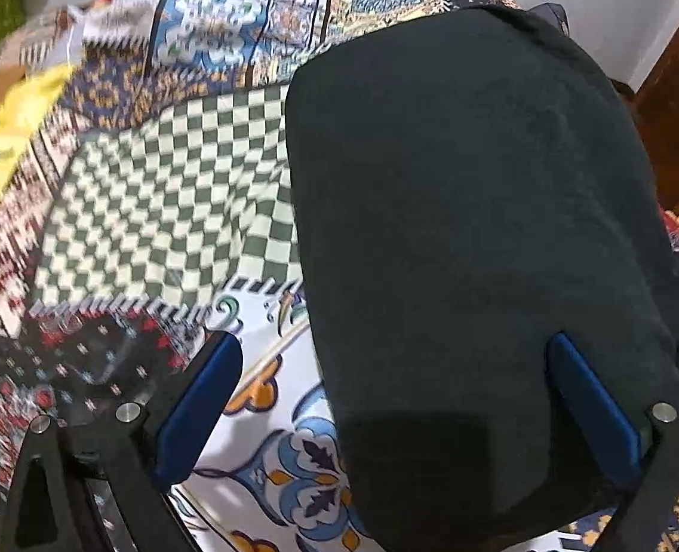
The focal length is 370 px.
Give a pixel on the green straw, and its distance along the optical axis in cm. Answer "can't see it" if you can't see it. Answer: can't see it
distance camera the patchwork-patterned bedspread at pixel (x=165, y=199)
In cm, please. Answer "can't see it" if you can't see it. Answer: 28.0
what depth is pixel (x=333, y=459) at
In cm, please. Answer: 15.5
